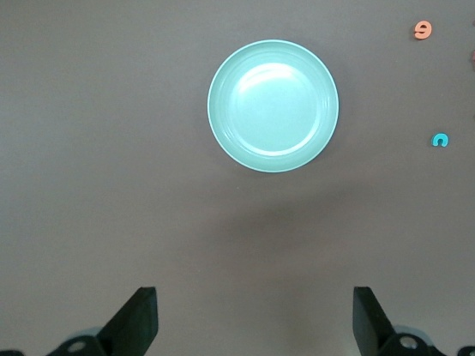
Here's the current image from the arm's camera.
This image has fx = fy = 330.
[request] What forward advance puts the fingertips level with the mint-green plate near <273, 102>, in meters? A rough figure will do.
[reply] 0.36 m
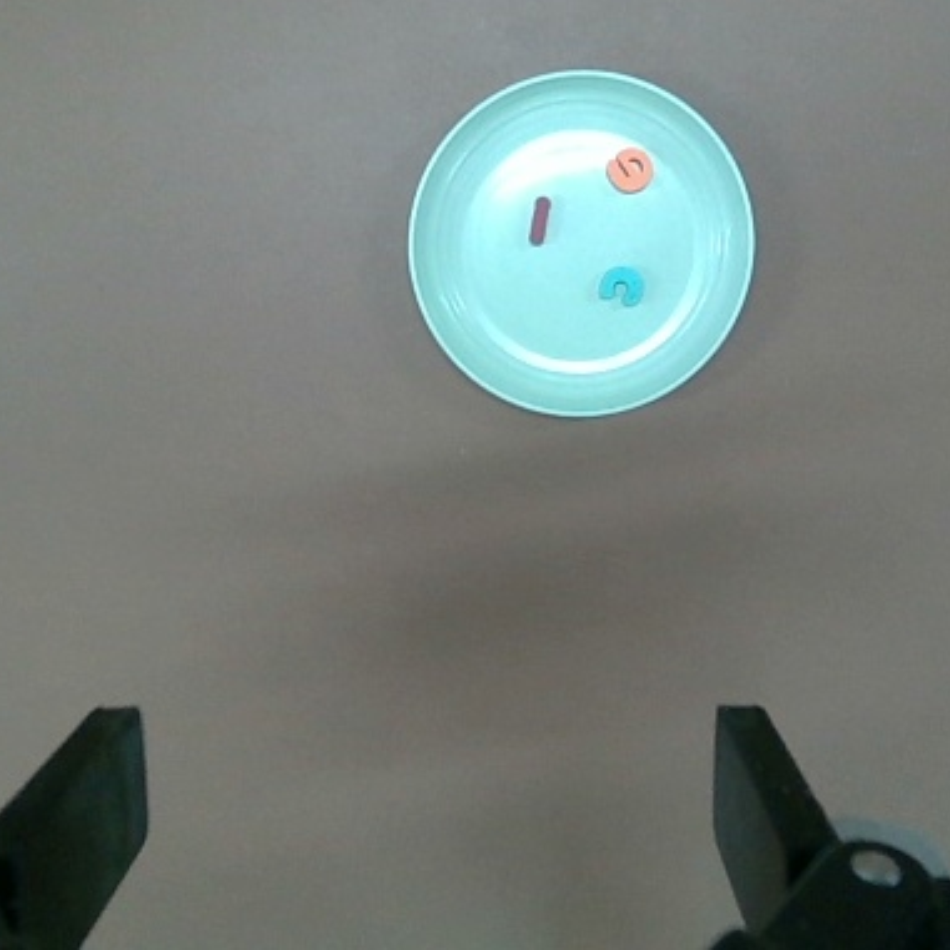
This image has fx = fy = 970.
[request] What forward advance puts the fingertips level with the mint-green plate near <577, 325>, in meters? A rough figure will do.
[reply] 0.42 m
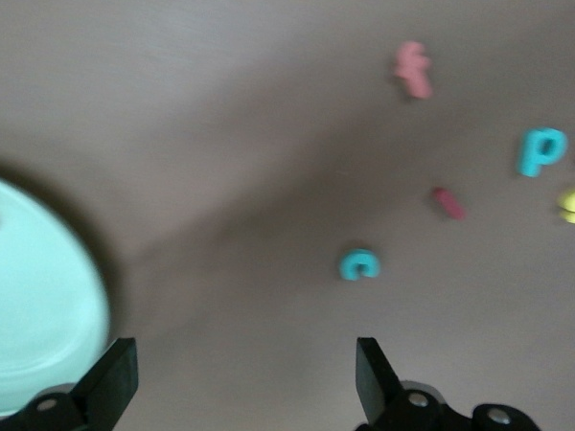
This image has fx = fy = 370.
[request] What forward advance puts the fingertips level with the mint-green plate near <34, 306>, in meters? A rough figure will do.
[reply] 0.10 m
